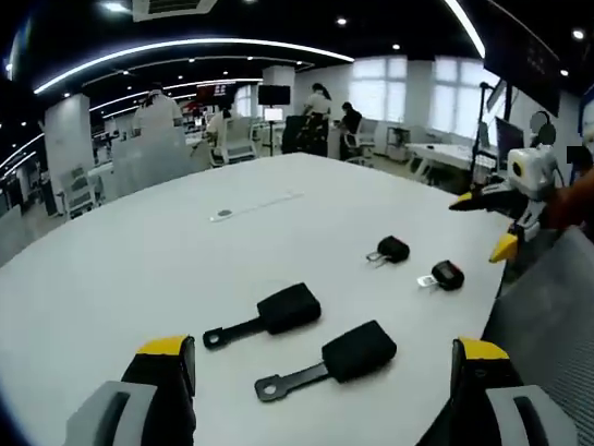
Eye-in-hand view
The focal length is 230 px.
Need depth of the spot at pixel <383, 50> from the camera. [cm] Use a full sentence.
Relative to the camera, the spot at pixel <383, 50> sits at a depth of 358 centimeters.

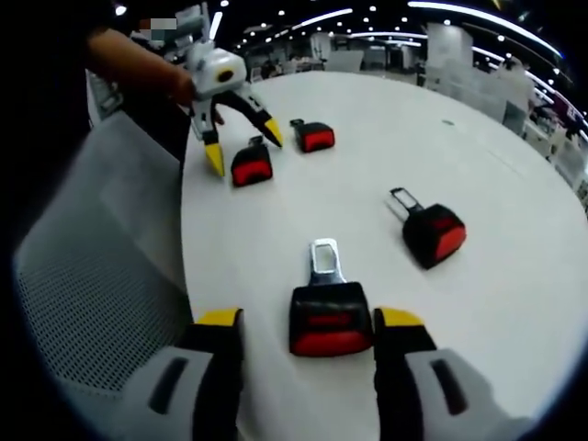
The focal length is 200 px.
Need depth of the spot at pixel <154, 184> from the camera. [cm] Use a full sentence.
Relative to the camera, the spot at pixel <154, 184> sits at a depth of 23 centimeters.

